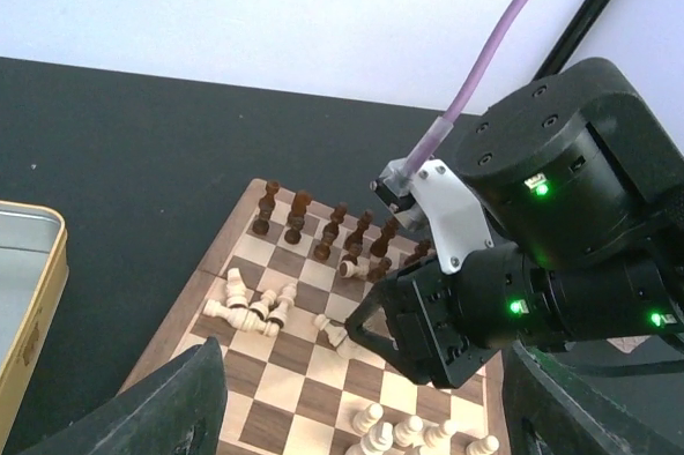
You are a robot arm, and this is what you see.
**How far are the fingers' ends from the metal tray at 29,233?**
Approx. 350 mm.

**Does the end effector need a leftward or rightward shift to align with the board at 296,395?**
Left.

**Tell me whether the board at 296,395 is above or below the gripper axis in the wrist view, and how far.**
190 mm down.

**How far away does the board at 296,395 sit from the point where this was shot?**
Approx. 329 mm.

